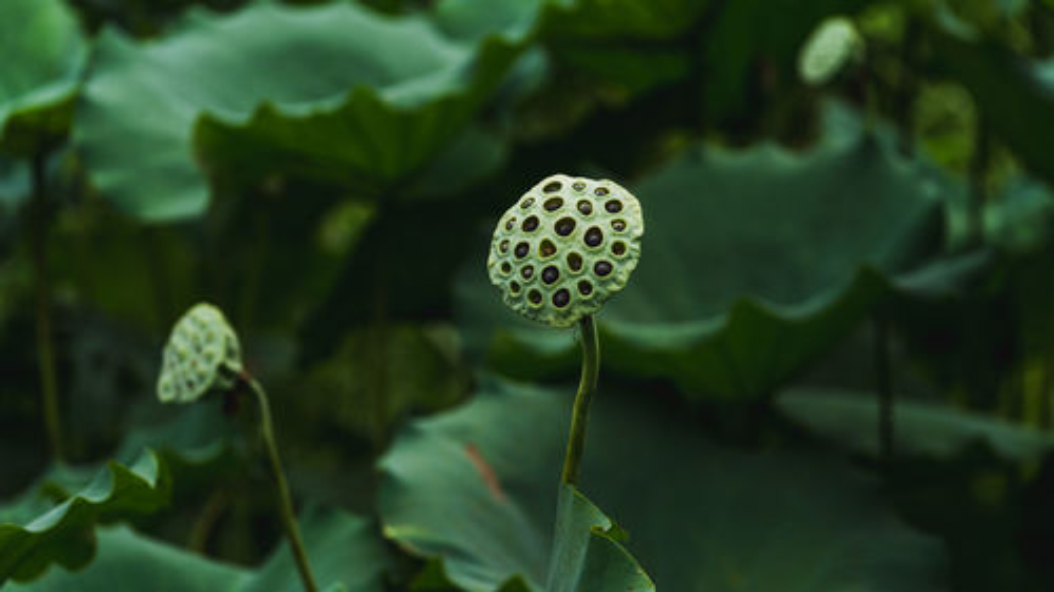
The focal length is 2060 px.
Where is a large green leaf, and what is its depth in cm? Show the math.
Position in the image: (740, 268)
Endpoints: (475, 352), (939, 192)
Apparent span = sqrt((939 - 475)^2 + (352 - 192)^2) = 491 px
Actual span ≈ 43.0 cm
Depth = focal length * actual span / apparent span = 2060 * 43.0 / 491 = 180.4 cm
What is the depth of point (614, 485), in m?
1.617
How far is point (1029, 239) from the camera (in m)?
1.936
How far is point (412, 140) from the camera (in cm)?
180.9
